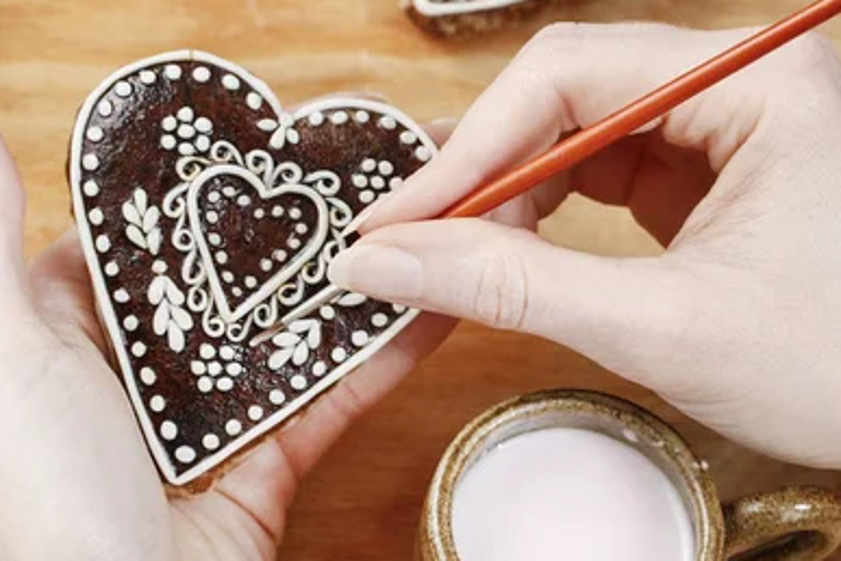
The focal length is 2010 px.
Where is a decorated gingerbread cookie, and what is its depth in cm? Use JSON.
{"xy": [227, 246], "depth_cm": 52.2}
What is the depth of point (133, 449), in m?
0.502
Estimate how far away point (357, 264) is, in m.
0.493
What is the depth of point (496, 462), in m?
0.491
